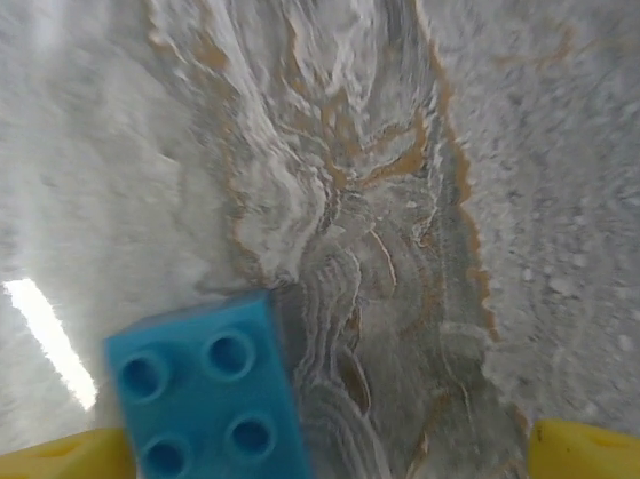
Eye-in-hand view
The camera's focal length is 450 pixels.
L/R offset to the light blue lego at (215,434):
2.2 cm to the left
